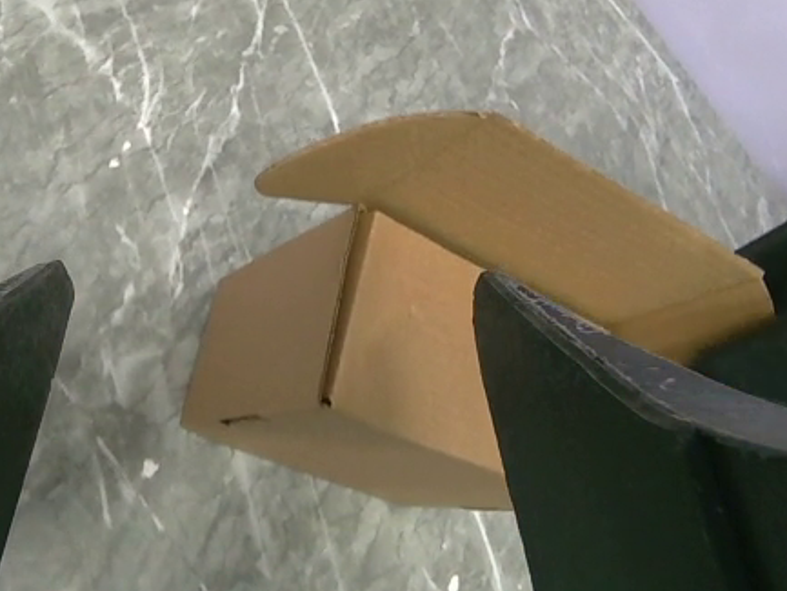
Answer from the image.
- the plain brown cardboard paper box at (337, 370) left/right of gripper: Right.
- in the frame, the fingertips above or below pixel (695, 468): Above.
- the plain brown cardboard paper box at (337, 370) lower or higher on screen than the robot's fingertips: Lower.
